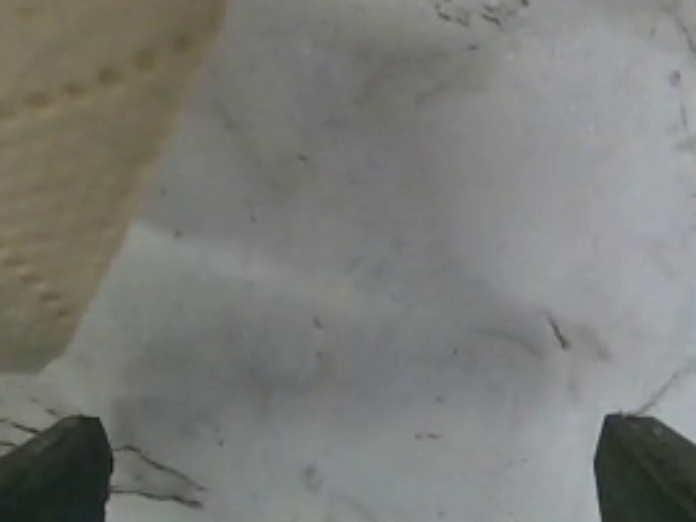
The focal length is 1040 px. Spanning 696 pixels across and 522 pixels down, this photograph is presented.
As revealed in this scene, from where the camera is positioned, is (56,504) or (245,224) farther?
(245,224)

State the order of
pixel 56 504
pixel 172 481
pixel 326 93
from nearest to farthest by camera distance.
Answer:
pixel 56 504, pixel 326 93, pixel 172 481

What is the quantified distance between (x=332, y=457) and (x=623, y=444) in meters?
0.055

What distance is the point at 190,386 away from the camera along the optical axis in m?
0.162

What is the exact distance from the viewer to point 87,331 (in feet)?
0.513

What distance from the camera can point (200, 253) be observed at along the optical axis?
154 millimetres

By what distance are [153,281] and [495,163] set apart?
2.11 inches

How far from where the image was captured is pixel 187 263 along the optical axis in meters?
0.154

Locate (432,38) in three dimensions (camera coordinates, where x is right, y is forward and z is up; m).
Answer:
(0.012, 0.146, 0.031)

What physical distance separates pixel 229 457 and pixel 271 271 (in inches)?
1.31

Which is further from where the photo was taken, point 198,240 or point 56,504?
point 198,240

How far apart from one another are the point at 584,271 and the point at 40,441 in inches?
3.37

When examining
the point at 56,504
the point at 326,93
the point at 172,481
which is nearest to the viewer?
the point at 56,504

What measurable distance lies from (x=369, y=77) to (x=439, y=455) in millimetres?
65

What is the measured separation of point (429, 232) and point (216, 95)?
0.038m

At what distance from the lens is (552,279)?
163 mm

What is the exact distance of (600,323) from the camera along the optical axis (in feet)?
0.550

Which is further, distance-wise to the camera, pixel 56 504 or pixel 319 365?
pixel 319 365

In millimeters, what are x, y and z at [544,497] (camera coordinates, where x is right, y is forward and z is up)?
(35, 180, -42)

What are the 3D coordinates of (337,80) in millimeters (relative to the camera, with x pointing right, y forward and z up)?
(-1, 147, 25)

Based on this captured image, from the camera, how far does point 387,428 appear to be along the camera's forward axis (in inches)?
6.69

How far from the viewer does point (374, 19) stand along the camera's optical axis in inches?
5.68

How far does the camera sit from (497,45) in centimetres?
14.8
